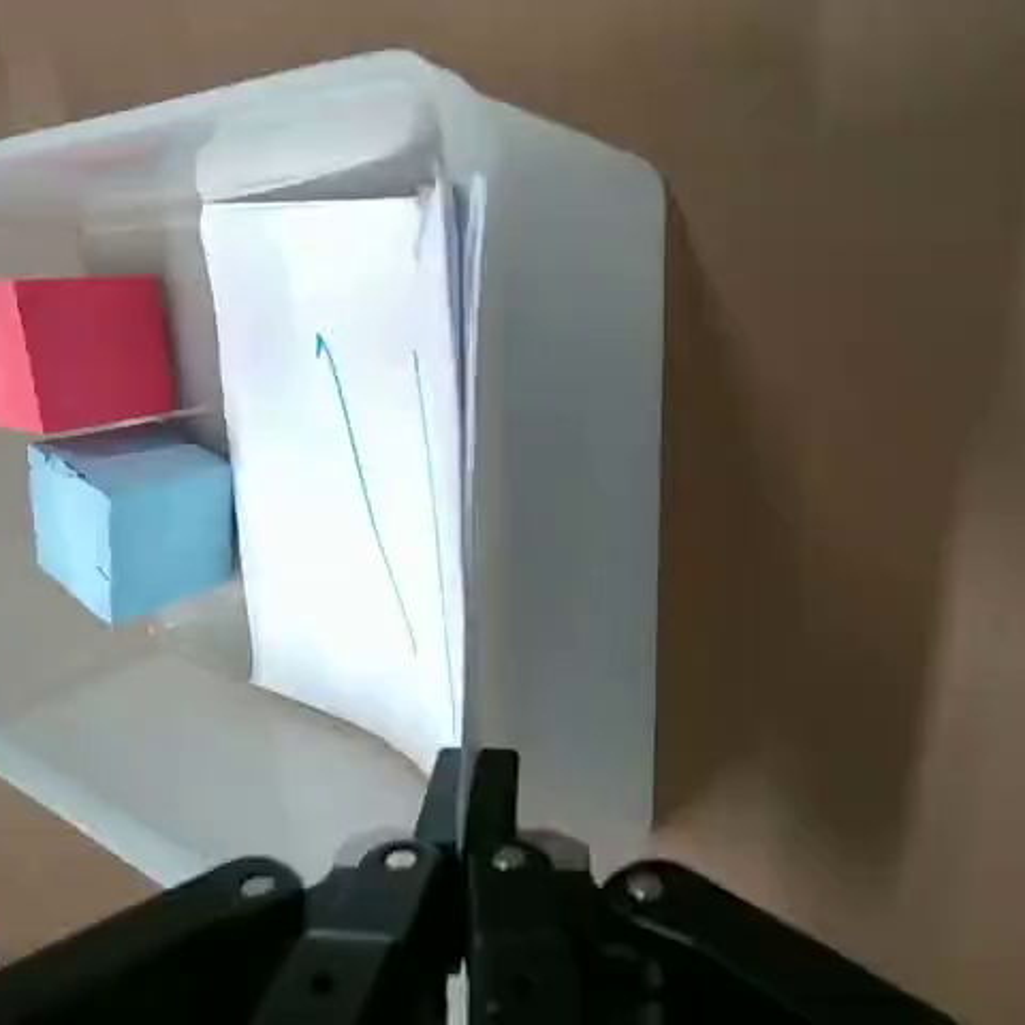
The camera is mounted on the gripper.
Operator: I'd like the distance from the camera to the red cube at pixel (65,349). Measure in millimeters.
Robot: 331 millimeters
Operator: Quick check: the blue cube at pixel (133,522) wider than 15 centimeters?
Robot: No
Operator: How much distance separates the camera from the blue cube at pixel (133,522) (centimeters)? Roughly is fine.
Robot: 33 centimeters
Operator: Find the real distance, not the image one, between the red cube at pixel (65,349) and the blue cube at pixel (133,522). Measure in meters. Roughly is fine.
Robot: 0.07 meters
